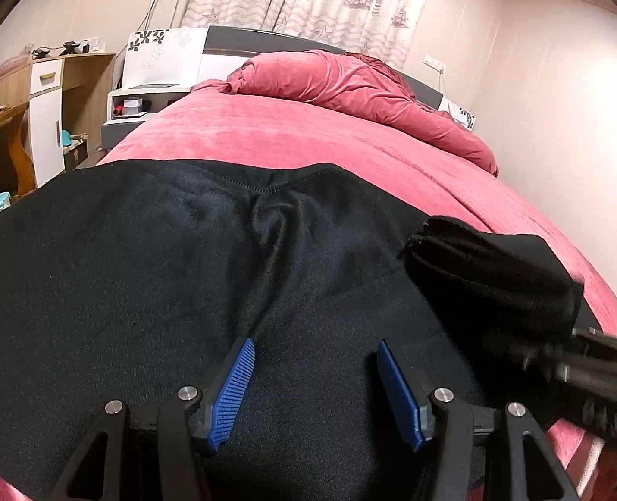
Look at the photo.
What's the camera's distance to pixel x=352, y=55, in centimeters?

approx. 145.2cm

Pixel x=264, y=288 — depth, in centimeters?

approx. 13.6cm

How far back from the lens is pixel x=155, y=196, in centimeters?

approx. 16.1cm

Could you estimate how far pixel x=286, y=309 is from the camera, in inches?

approx. 5.1in

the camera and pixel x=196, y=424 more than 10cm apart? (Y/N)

N

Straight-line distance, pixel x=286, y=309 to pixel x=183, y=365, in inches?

approx. 2.2in

